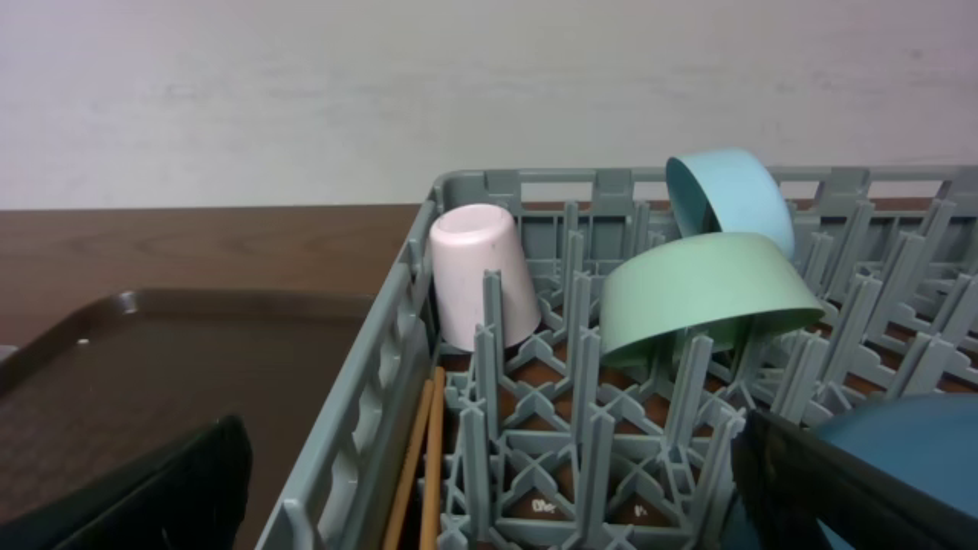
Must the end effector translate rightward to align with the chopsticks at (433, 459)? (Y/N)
N
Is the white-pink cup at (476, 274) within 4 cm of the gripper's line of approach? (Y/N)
N
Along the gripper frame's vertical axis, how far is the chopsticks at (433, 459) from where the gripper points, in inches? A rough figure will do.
5 in down
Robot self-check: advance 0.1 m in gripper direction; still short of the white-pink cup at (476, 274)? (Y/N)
Y
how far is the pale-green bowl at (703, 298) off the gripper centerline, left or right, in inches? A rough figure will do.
4 in right
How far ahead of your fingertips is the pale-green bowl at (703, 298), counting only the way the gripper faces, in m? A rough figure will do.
0.14 m
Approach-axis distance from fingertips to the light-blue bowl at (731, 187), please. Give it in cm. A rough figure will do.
24 cm
